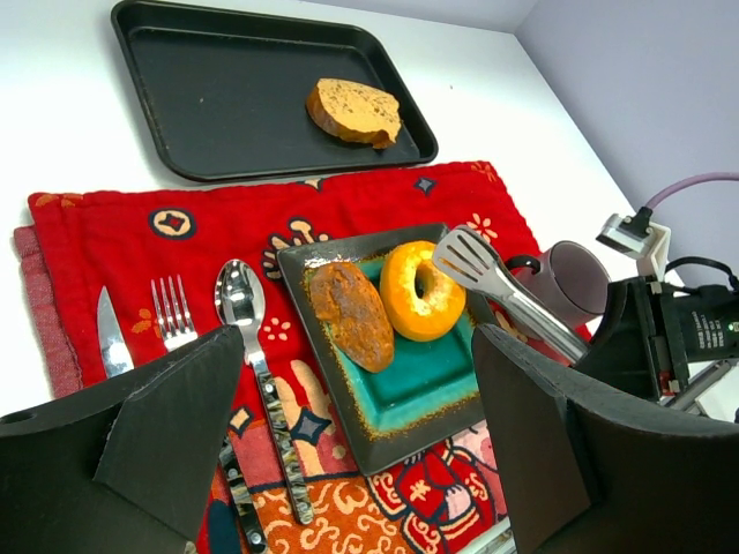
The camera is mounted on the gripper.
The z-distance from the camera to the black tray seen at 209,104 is 0.480 m.
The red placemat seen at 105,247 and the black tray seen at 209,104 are 0.213 m apart.
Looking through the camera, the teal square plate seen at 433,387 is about 0.421 m away.
